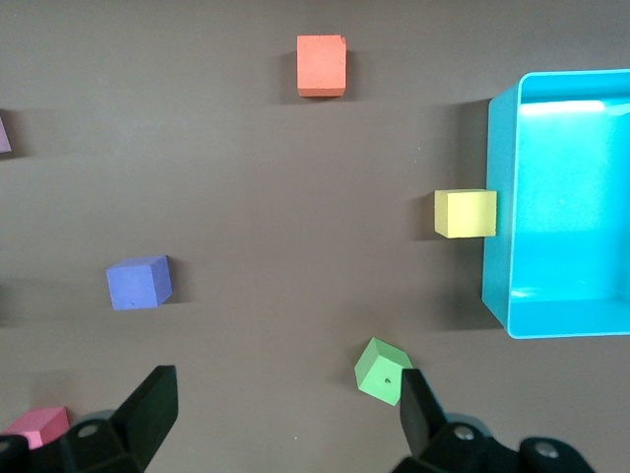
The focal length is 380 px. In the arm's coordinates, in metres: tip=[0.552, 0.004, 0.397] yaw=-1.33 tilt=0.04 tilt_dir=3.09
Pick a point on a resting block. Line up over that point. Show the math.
Resting block: at (139, 281)
Spot straight below the gripper: (310, 236)
Error right in the picture ≈ -0.232 m
Error up in the picture ≈ -0.049 m
Picture right, in the arm's axes = (cos(yaw), sin(yaw)) = (cos(-1.33), sin(-1.33)) = (0.238, -0.971)
Picture up, in the arm's axes = (-sin(yaw), cos(yaw)) = (0.971, 0.238)
Move = error right · picture right + error up · picture up = -0.232 · (0.238, -0.971) + (-0.049) · (0.971, 0.238) = (-0.103, 0.214) m
Goal = tip + move = (0.552, 0.004) + (-0.103, 0.214) = (0.449, 0.218) m
Length of the move = √((-0.103)² + 0.214²) = 0.237 m
Lined up already (within 0.02 m)? 0.237 ≥ 0.02, so no
